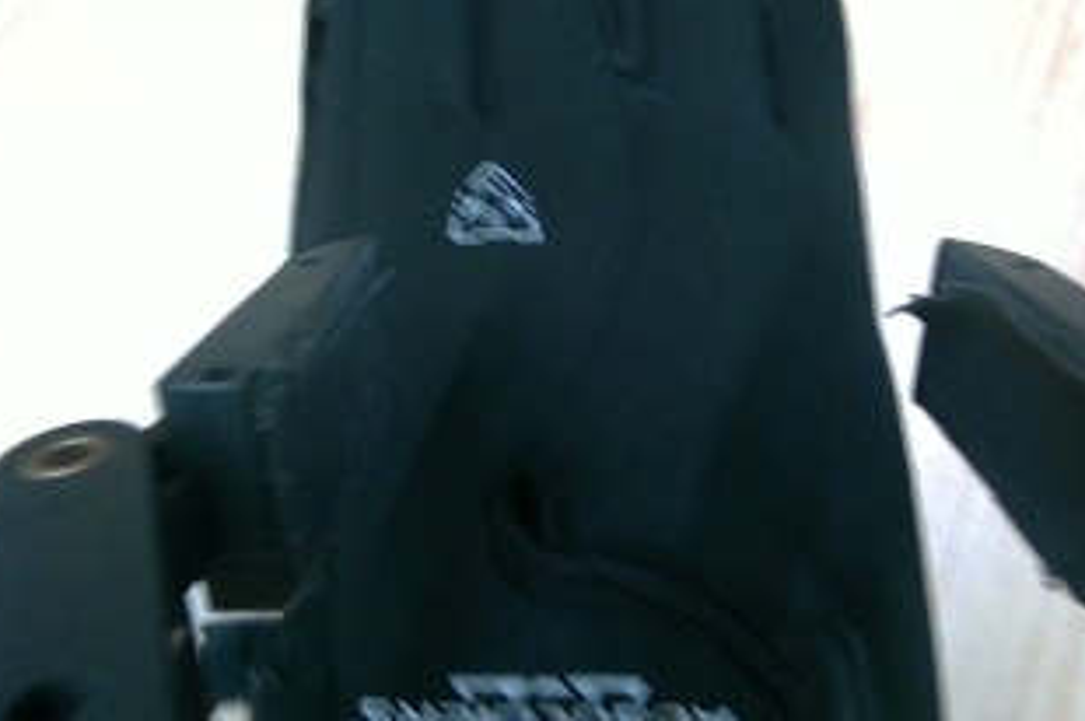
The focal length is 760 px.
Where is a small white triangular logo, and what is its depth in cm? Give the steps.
Position in the image: (495, 211)
Edge pixels: (453, 203), (533, 203)
Apparent size = 533 - 453 = 80 px
Actual size ≈ 1.5 cm
Depth = focal length × actual size / apparent size = 760 × 1.5 / 80 = 14.2 cm
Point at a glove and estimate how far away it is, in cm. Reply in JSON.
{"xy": [575, 138], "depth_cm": 14.8}
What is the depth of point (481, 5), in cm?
15.9
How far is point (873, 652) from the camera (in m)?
0.12
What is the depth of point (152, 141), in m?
0.16
